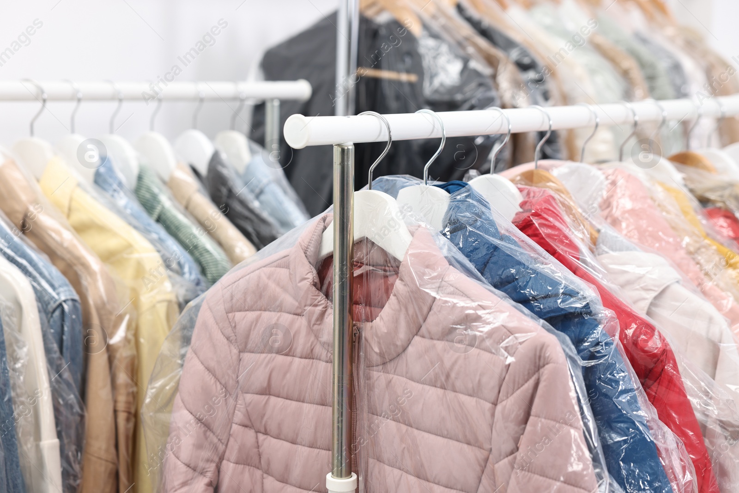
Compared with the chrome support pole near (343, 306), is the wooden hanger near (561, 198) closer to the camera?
no

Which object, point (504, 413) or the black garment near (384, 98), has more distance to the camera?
the black garment near (384, 98)

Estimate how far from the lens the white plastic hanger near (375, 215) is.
around 4 ft

